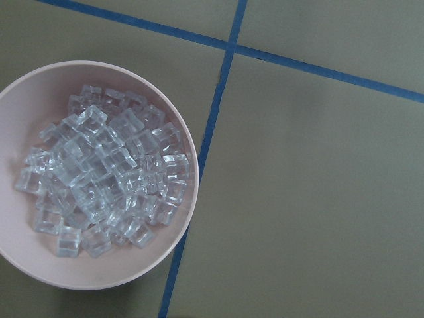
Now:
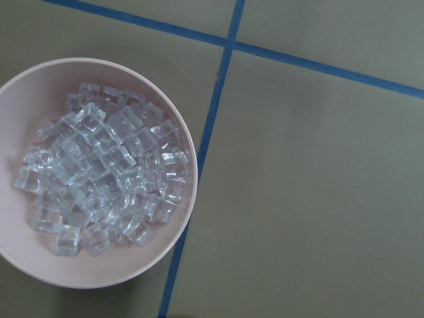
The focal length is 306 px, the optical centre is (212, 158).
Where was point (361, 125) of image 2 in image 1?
[361, 128]
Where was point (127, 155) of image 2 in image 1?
[128, 157]
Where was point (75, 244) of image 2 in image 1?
[76, 245]
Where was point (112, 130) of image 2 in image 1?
[113, 132]
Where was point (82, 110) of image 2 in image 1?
[84, 113]
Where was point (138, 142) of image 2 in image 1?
[140, 144]
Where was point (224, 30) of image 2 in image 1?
[225, 33]
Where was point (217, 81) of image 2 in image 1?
[218, 84]
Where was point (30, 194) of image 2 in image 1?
[32, 195]
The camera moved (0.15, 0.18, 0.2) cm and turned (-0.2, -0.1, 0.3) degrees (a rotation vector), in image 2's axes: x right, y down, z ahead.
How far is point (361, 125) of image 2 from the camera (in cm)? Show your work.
Same point in image 1: (361, 128)
Lens distortion: small
Corrected for the turn = (361, 128) rotated by (0.2, 0.1, -0.3) degrees = (362, 126)
Parallax in x = 362 - 361 = 1 px, too small to triangulate
Estimated depth ≈ 36.7 cm
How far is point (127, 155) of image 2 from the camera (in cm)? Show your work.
Same point in image 1: (128, 157)
Lens distortion: small
Corrected for the turn = (128, 157) rotated by (0.2, 0.1, -0.3) degrees = (129, 156)
Parallax in x = 129 - 127 = 2 px, too small to triangulate
Estimated depth ≈ 30.8 cm
